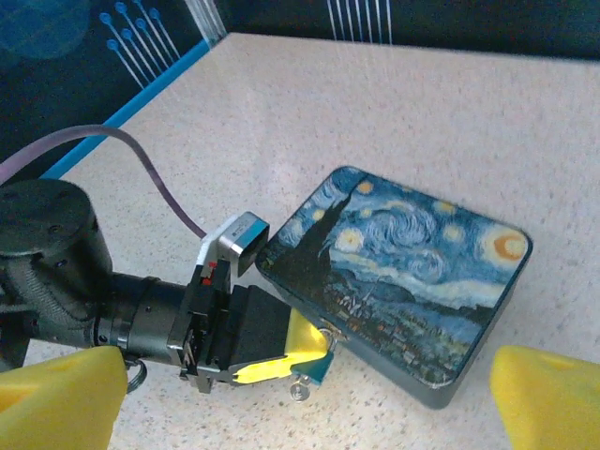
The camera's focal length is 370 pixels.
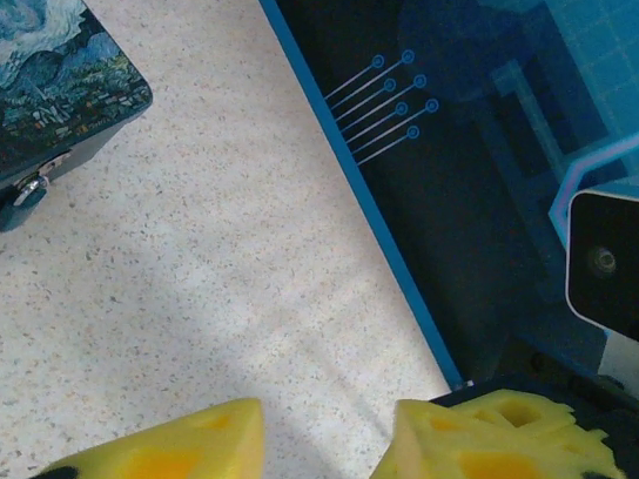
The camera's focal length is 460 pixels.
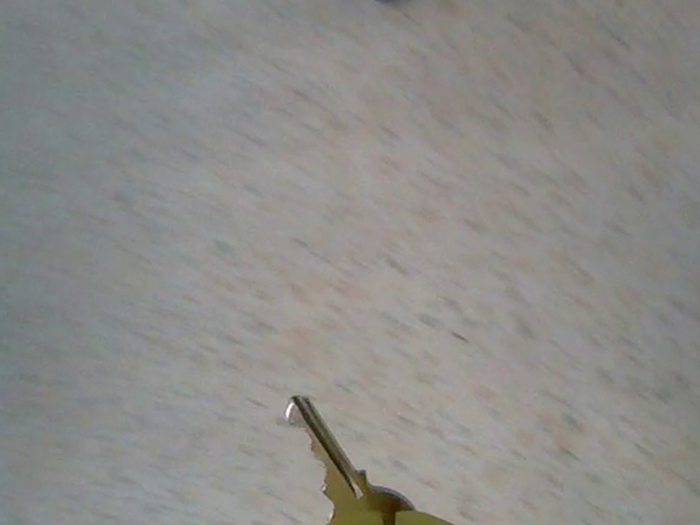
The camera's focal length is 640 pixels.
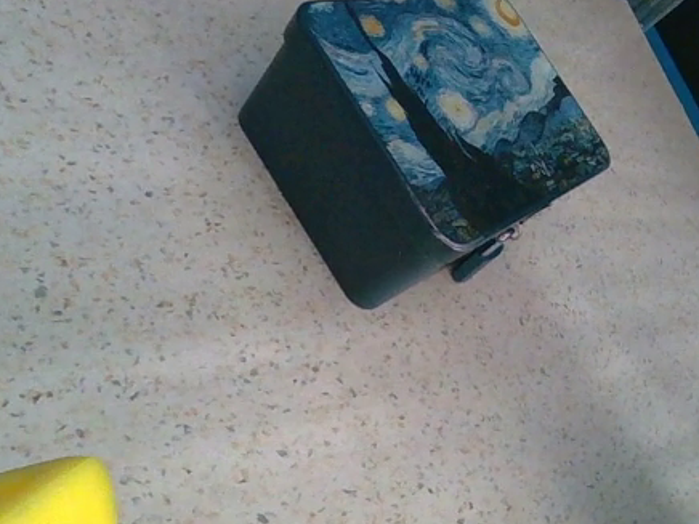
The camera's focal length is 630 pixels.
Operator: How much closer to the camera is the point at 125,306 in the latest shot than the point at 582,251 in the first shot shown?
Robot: 0.057 metres
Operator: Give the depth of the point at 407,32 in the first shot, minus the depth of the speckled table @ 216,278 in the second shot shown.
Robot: 0.198 metres
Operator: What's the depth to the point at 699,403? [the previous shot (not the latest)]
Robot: 0.154 metres
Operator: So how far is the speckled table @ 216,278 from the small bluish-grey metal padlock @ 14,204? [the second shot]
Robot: 0.159 metres
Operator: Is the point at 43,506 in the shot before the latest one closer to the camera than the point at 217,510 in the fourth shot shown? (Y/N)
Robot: N
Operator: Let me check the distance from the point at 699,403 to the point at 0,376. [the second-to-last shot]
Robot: 0.349 metres
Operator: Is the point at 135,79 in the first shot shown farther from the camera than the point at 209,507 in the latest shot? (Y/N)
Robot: Y
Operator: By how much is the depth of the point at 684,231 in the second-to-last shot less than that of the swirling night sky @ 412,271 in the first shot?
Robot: 0.101 metres
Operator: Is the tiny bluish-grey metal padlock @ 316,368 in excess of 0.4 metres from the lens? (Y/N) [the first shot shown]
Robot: N
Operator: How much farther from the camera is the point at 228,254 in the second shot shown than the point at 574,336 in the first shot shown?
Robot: 0.121 metres
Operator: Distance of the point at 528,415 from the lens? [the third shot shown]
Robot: 0.180 metres
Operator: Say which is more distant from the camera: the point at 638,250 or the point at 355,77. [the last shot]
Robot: the point at 638,250
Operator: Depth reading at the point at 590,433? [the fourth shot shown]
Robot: 0.355 metres
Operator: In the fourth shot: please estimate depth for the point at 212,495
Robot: 0.237 metres
